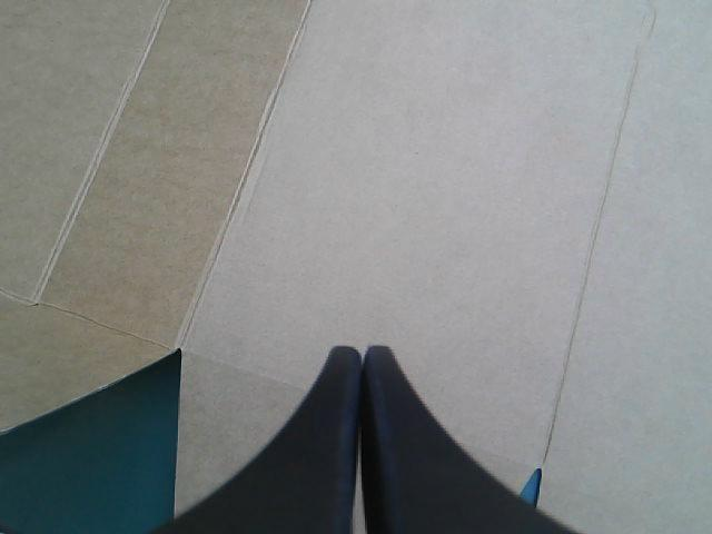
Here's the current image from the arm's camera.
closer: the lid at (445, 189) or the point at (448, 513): the point at (448, 513)
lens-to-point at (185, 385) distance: 29cm
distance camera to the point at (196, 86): 33cm
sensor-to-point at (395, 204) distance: 30cm
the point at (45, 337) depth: 30cm
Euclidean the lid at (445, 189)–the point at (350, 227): 6cm
